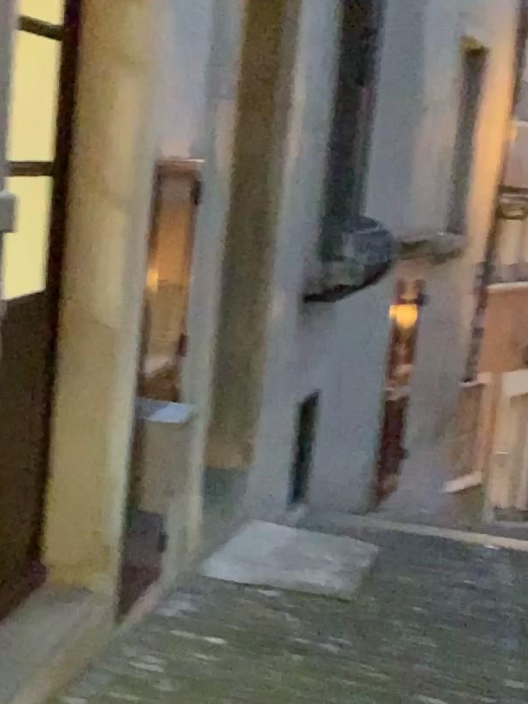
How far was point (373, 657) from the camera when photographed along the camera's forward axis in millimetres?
4567

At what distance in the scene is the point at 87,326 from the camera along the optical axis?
4.06 metres

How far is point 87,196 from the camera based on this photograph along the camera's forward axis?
4039mm

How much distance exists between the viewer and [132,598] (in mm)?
4245

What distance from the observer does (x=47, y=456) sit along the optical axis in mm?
4120
